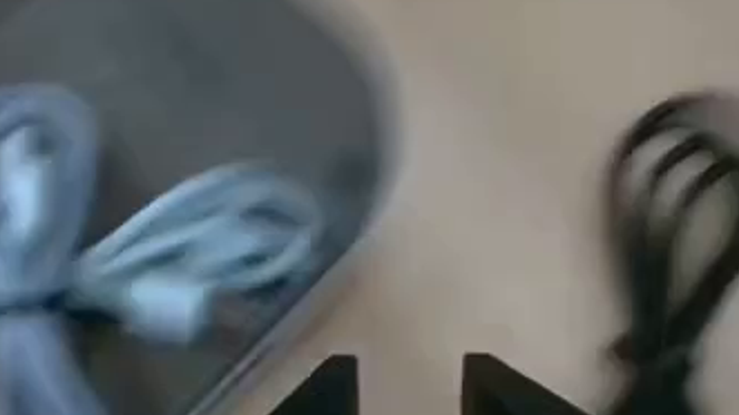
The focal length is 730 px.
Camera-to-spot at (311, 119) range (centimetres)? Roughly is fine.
19 centimeters
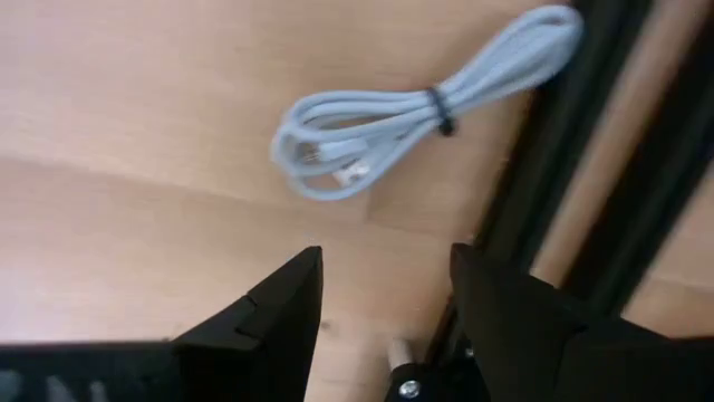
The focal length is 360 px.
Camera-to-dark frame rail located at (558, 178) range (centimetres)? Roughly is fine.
15 centimeters
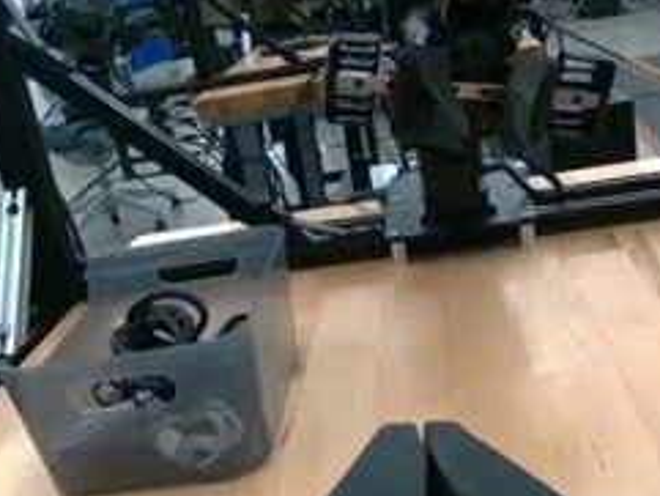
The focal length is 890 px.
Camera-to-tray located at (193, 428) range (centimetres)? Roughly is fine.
46 centimeters
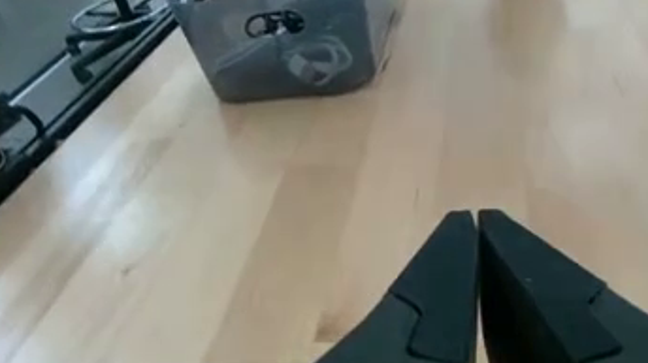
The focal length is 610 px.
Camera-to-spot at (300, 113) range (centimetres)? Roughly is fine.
43 centimeters
